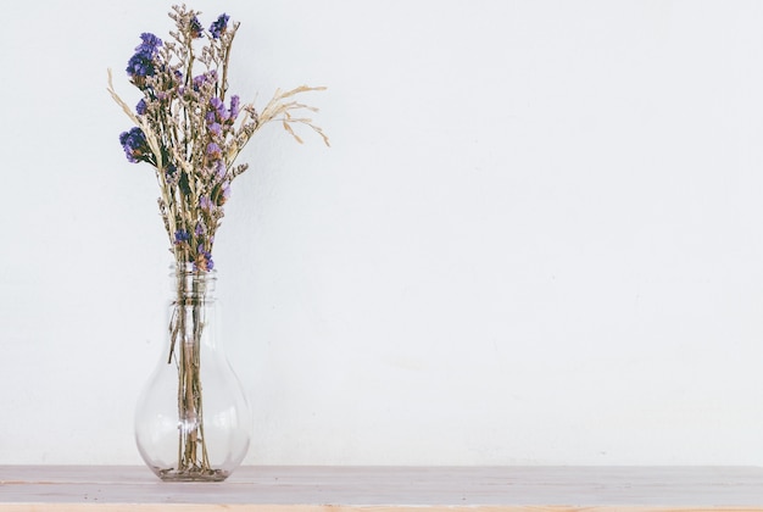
Measure the clear glass vase at (x=194, y=391) to the purple dried blossom at (x=144, y=59), straight line.
25.4 cm

Where along the depth axis is the purple dried blossom at (x=144, y=59), counting from the camera?
106.4 cm

Could you estimate how far the clear glass vase at (x=194, y=391) is from the camera?
106.2 cm

